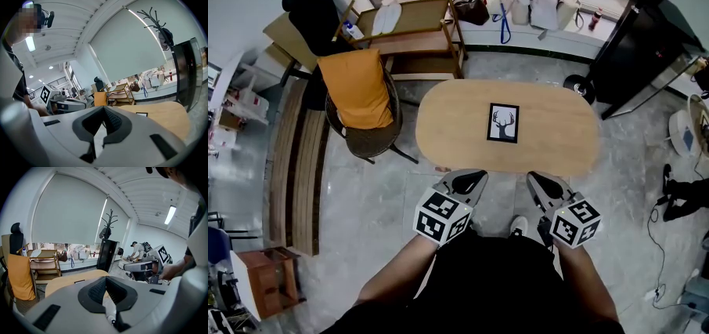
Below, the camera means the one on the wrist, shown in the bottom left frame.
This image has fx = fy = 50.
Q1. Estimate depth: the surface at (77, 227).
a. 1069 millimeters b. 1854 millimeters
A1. a. 1069 millimeters

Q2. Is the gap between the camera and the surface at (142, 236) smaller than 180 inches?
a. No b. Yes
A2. b. Yes

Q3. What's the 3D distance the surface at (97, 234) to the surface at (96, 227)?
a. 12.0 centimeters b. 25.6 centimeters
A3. b. 25.6 centimeters

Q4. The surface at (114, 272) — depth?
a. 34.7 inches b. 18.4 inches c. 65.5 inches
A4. c. 65.5 inches

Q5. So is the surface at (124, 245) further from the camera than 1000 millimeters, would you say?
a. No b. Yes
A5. b. Yes

